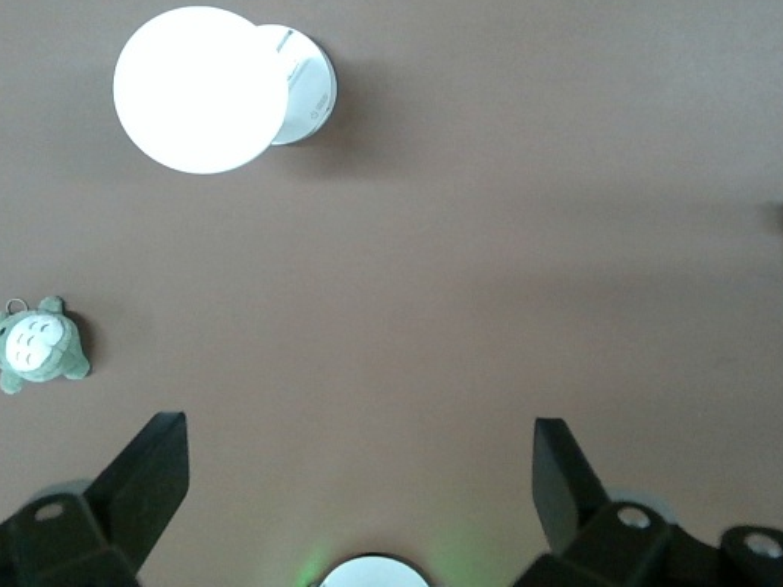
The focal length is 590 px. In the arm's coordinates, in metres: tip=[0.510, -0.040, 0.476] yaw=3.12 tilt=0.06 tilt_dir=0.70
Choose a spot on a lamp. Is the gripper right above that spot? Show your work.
Lamp: pixel (213, 87)
Where the gripper would land: (407, 231)
Gap right in the picture: about -0.123 m
Gap up in the picture: about 0.130 m
Picture right, in the arm's axes = (cos(yaw), sin(yaw)) = (cos(3.12), sin(3.12)) = (-1.000, 0.022)
Picture up, in the arm's axes = (-sin(yaw), cos(yaw)) = (-0.022, -1.000)
Move = gap right * picture right + gap up * picture up = -0.123 * (-1.000, 0.022) + 0.130 * (-0.022, -1.000) = (0.120, -0.133) m
New position = tip + move = (0.510, -0.040) + (0.120, -0.133) = (0.630, -0.173) m
Length of the move = sqrt(0.120^2 + (-0.133)^2) = 0.179 m
Lined up (within 0.02 m)? 0.179 >= 0.02, so no
